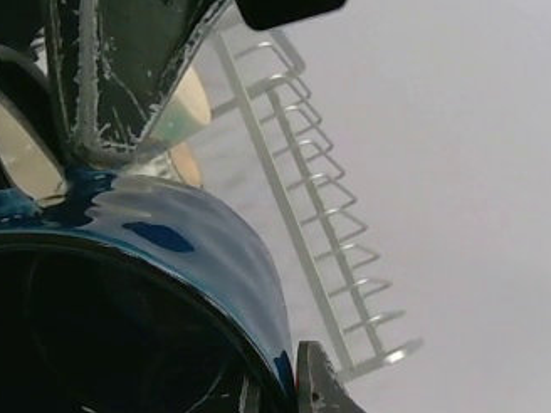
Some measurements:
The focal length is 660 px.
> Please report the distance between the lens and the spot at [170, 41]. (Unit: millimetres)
121
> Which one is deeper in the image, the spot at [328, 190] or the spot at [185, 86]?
spot at [328, 190]
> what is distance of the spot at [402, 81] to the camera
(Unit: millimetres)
709
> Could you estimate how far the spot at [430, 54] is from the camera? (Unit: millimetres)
704
